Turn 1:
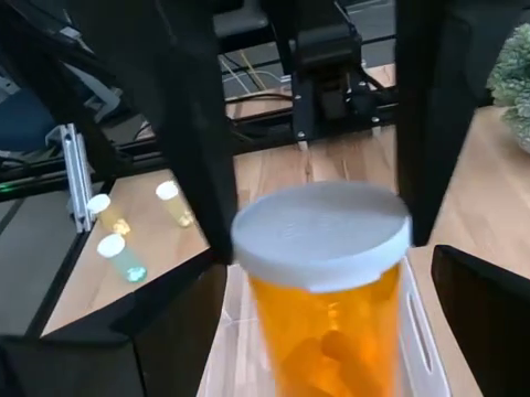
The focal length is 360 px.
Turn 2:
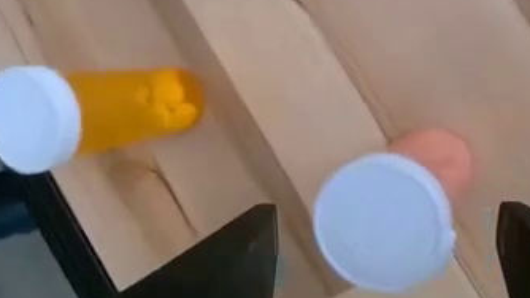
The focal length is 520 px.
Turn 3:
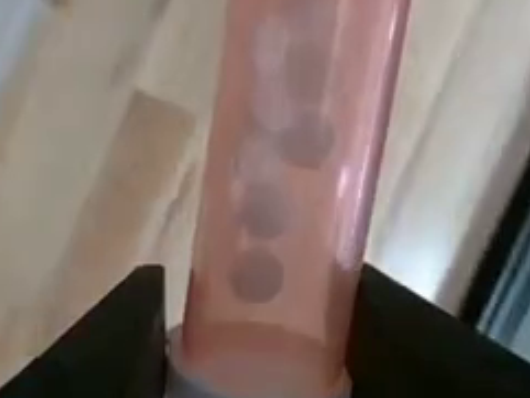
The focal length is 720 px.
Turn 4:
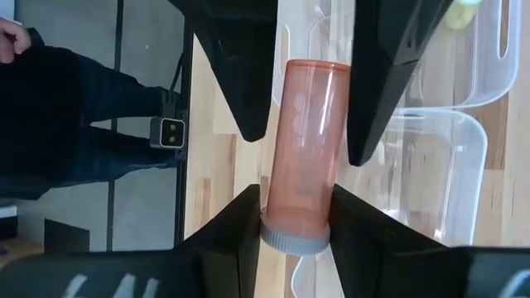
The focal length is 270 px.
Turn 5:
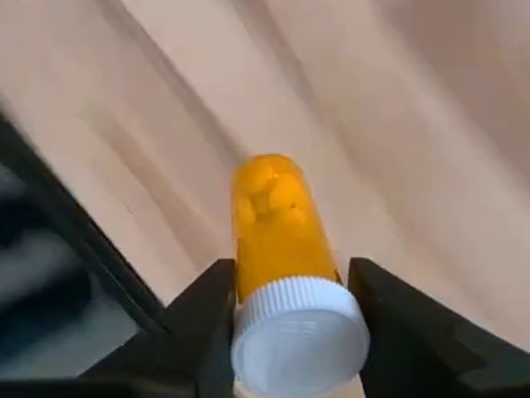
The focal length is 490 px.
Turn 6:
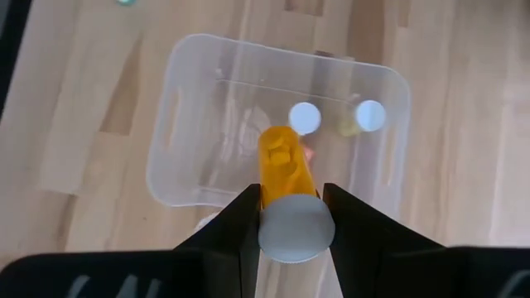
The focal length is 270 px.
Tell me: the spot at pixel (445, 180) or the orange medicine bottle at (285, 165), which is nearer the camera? The orange medicine bottle at (285, 165).
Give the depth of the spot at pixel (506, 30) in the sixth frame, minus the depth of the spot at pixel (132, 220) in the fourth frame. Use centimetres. -146.7 cm.
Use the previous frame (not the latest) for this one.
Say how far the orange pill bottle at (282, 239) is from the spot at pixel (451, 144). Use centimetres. Around 15.0 cm.
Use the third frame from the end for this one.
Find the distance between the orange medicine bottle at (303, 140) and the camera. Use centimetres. Around 8.6 cm.
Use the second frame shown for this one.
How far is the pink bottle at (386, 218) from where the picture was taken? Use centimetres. Around 9.4 cm.
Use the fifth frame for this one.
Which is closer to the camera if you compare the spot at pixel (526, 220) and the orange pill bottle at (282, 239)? The orange pill bottle at (282, 239).
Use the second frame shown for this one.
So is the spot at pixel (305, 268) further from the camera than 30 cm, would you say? No.
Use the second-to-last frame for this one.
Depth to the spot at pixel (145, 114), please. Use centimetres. Around 24.7 cm.
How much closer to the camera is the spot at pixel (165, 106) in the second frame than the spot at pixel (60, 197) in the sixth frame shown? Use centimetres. 10.0 cm.
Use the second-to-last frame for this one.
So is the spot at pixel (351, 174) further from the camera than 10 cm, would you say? Yes.
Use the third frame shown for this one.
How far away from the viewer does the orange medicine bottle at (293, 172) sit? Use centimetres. Around 8.7 cm.
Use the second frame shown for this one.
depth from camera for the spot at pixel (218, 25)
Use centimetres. Around 17.7 cm.
